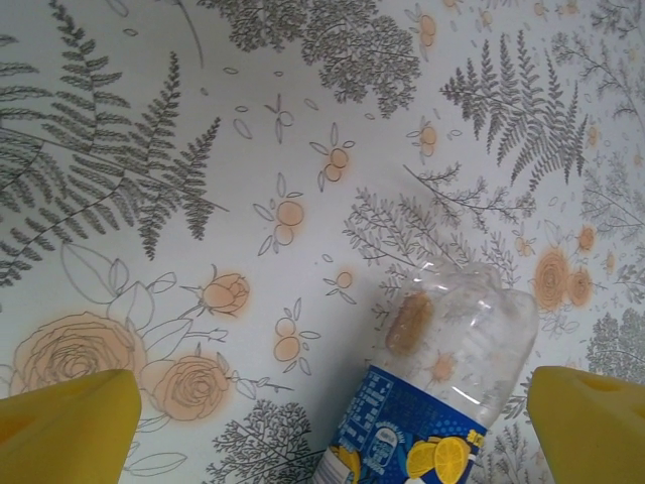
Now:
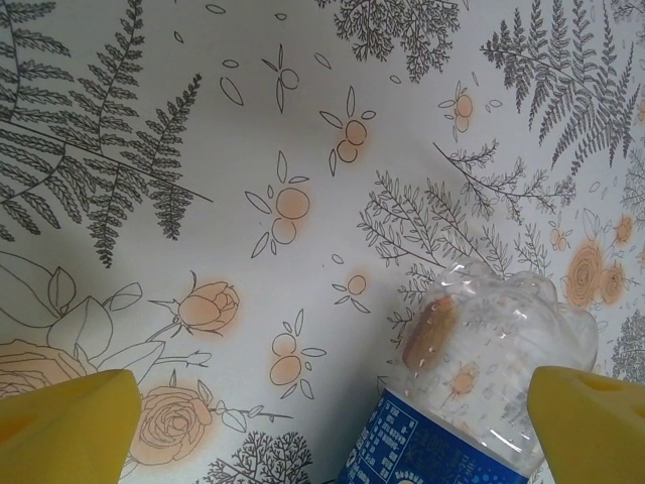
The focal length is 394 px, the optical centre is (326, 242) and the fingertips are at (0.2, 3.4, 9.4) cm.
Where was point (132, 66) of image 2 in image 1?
[171, 113]
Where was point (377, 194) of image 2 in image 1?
[358, 206]
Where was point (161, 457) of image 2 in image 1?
[188, 414]
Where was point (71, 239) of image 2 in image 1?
[126, 238]
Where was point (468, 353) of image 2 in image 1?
[442, 341]
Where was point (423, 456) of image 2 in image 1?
[398, 408]
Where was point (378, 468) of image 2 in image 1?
[362, 422]
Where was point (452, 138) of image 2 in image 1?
[419, 161]
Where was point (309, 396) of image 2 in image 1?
[307, 373]
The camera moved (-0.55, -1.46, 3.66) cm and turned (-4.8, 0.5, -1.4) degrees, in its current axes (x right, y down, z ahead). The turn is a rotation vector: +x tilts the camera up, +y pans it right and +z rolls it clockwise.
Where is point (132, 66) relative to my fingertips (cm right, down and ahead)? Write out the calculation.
Match in image 1: (171, 113)
Lens distortion: small
Without the rotation = (171, 113) rotated by (4.8, -0.5, 1.4) degrees = (166, 71)
Parallax in x = 166 - 132 = 34 px
Pixels from centre = 166 - 326 = -160 px
Depth = (focal length · move right - pixels from centre · move ahead) / parallax = (394 · (-0.55) - (-160) · 3.66) / 34 = (-216.7 - (-585.6)) / 34 = 368.9 / 34 = 10.8 cm
Right of the camera = (x - centre x) · depth / focal length = (132 - 326) · 10.8 / 394 = -5.3 cm
Down from the camera = (y - centre y) · depth / focal length = (66 - 242) · 10.8 / 394 = -4.8 cm
Offset = (right, down, depth) - fingertips = (-5.3, -4.8, 10.8) - (0.2, 3.4, 9.4) = (-5.5, -8.2, 1.4) cm
Is that point where the fingertips would close? no
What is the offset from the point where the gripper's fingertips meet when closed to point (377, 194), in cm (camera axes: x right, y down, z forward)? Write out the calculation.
Match in image 1: (358, 206)
Lens distortion: small
Without the rotation = (358, 206) rotated by (4.8, -0.5, 1.4) degrees = (356, 173)
Parallax in x = 356 - 377 = -21 px
Pixels from centre = 356 - 326 = 30 px
Depth = (focal length · move right - pixels from centre · move ahead) / parallax = (394 · (-0.55) - 30 · 3.66) / (-21) = (-216.7 - 109.8) / (-21) = -326.5 / (-21) = 15.5 cm
Right of the camera = (x - centre x) · depth / focal length = (377 - 326) · 15.5 / 394 = 2.0 cm
Down from the camera = (y - centre y) · depth / focal length = (194 - 242) · 15.5 / 394 = -1.9 cm
Offset = (right, down, depth) - fingertips = (2.0, -1.9, 15.5) - (0.2, 3.4, 9.4) = (1.8, -5.3, 6.1) cm
Is that point where the fingertips would close? no
